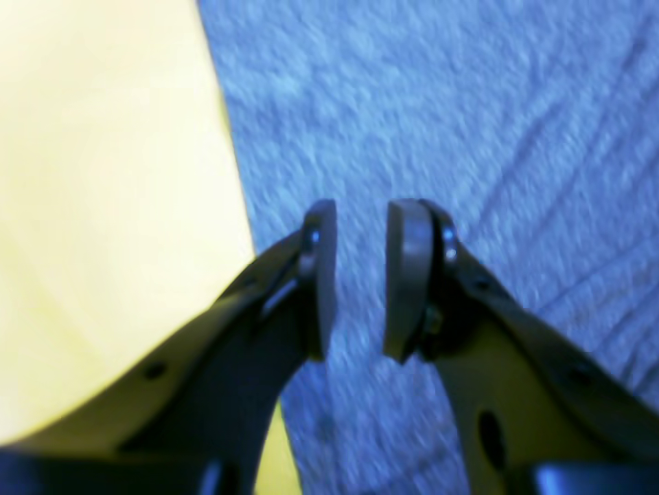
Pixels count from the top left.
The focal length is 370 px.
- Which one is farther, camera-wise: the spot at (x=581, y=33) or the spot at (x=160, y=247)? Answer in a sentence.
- I think the spot at (x=581, y=33).
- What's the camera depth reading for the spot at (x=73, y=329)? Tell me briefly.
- 159 millimeters or so.
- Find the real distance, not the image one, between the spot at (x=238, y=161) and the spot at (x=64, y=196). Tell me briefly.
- roughly 68 millimeters
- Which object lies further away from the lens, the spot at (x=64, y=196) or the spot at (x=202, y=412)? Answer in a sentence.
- The spot at (x=64, y=196) is more distant.
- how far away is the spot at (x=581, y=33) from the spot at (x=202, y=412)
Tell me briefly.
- ~285 millimeters
